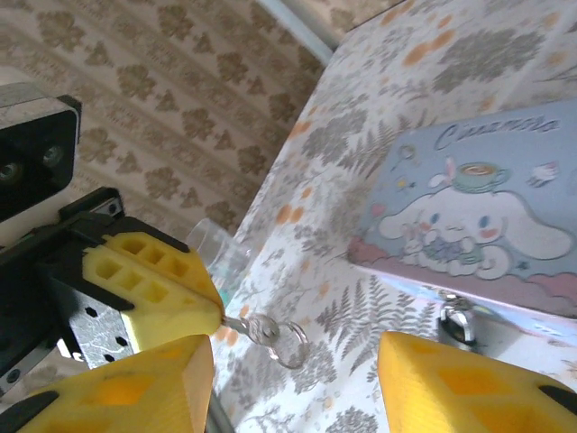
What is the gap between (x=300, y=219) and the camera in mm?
524

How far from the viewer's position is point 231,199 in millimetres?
768

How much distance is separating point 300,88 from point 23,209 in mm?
748

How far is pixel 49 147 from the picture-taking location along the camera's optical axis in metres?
0.141

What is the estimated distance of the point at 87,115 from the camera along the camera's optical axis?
622mm

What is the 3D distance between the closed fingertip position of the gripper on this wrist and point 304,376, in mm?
301

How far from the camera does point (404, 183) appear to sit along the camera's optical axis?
27.8 cm

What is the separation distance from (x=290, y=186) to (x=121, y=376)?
542 mm

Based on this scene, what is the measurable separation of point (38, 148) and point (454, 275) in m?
0.216

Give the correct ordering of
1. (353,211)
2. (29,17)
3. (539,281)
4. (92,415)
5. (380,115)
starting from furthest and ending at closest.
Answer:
(29,17), (380,115), (353,211), (539,281), (92,415)

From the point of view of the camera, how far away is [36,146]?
0.134 m

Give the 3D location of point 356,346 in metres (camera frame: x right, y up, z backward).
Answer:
(0.062, -0.123, -0.331)

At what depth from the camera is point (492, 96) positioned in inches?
13.79

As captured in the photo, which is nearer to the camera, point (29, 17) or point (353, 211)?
point (353, 211)

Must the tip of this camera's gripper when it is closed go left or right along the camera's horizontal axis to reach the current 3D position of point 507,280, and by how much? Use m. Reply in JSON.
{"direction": "right", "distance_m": 0.111}

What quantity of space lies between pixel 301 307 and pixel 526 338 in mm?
244

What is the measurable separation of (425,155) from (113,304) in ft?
0.772

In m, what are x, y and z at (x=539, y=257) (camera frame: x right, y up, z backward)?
(0.125, -0.021, -0.175)

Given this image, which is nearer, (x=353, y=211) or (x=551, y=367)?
(x=551, y=367)

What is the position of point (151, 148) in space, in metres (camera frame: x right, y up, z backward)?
(-0.271, 0.131, -0.680)

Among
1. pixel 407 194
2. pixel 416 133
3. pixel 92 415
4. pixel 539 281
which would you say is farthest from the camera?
pixel 416 133

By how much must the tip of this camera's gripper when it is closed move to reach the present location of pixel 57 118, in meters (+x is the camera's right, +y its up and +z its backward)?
(-0.093, 0.074, -0.043)

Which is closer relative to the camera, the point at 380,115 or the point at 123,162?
the point at 380,115

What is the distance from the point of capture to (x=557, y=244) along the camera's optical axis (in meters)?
0.171

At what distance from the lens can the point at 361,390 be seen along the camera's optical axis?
30.4cm

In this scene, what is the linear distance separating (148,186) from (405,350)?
68.4 cm

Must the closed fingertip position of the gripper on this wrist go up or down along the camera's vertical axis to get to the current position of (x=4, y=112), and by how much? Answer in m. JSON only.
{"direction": "up", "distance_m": 0.072}
